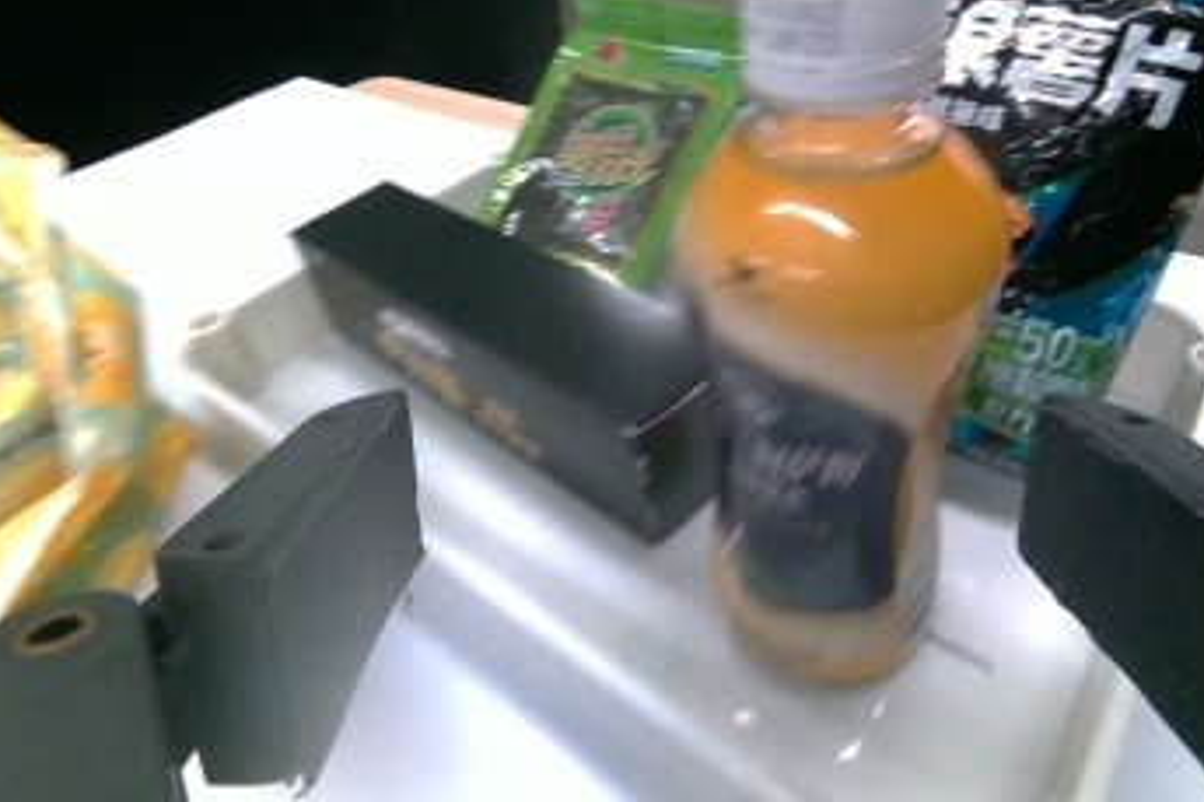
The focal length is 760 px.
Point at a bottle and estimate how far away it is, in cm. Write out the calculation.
Location: (838, 267)
Endpoints: (701, 322), (981, 322)
Apparent size = 981 − 701 = 280 px
Real size ≈ 5.1 cm
Distance from the camera = focal length × real size / apparent size = 760 × 5.1 / 280 = 13.8 cm
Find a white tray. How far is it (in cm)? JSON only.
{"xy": [561, 684], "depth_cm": 19.8}
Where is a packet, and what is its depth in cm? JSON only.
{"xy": [638, 92], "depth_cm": 34.5}
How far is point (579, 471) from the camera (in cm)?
24.0
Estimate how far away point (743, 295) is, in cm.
13.6
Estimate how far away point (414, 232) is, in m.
0.29
